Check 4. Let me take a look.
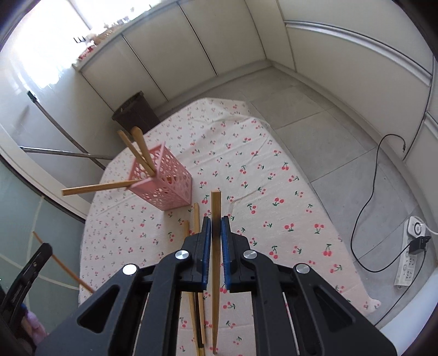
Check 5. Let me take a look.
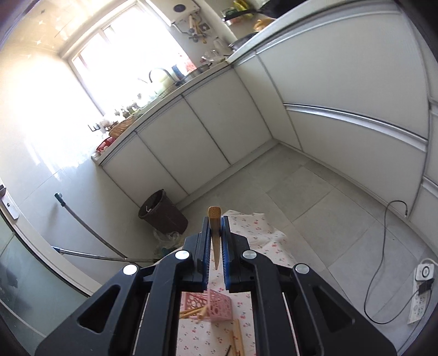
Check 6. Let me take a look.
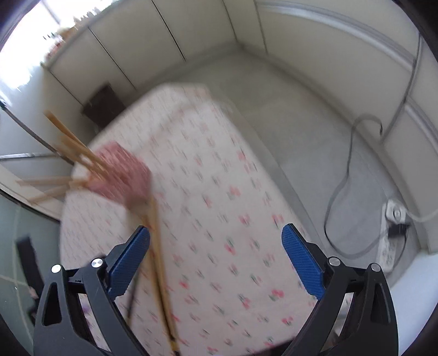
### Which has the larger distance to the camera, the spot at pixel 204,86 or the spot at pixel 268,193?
spot at pixel 204,86

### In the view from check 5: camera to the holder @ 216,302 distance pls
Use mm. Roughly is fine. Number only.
308

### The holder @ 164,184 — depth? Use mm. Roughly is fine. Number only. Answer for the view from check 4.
247

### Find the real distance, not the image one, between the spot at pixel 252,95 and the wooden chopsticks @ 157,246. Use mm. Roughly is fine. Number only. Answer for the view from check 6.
716

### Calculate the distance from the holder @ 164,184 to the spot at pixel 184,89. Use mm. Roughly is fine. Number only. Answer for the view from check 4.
1080

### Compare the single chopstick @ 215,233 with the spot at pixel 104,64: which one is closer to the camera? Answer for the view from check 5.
single chopstick @ 215,233

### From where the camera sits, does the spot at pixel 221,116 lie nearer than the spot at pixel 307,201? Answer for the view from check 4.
no

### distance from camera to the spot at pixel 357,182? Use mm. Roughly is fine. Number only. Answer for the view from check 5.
547

